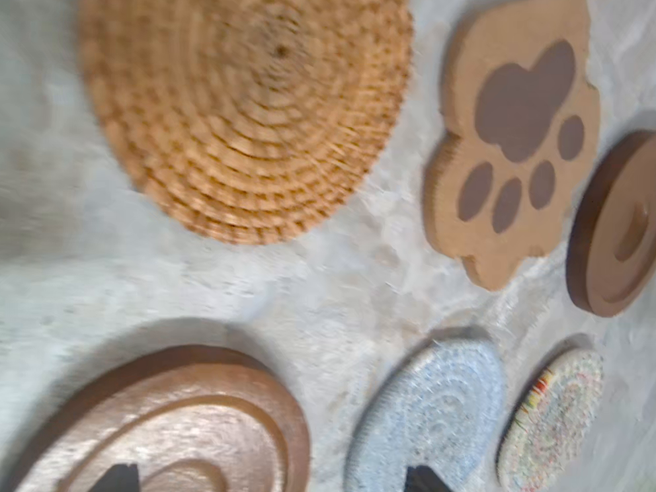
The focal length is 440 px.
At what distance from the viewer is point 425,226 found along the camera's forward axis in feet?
0.645

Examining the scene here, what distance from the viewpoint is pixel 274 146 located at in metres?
0.136

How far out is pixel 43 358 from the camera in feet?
0.384

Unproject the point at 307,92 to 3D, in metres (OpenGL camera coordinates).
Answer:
(-0.008, 0.045, -0.138)

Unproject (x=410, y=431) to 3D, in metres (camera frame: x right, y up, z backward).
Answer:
(0.038, -0.083, -0.224)

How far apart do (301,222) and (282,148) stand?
0.083ft

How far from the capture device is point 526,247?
0.238m

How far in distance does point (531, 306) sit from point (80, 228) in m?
0.247

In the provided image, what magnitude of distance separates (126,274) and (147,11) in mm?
67

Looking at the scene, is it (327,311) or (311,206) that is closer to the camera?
(311,206)

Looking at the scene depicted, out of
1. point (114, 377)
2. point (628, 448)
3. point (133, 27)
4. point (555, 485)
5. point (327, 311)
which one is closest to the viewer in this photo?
point (133, 27)

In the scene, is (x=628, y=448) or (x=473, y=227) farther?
(x=628, y=448)

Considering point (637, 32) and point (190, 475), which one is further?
point (637, 32)

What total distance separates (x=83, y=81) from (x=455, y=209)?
0.486 ft

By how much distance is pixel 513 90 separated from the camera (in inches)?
7.70

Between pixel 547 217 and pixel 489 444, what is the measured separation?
13.9 cm

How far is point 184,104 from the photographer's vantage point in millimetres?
115

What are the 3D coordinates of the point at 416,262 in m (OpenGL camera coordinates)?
(0.037, -0.007, -0.202)

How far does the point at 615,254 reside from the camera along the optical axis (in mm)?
302

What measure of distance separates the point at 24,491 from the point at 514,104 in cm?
22.0

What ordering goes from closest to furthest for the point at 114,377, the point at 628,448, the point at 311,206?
1. the point at 114,377
2. the point at 311,206
3. the point at 628,448

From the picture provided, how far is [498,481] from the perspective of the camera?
0.317 meters

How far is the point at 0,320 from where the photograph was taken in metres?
0.108
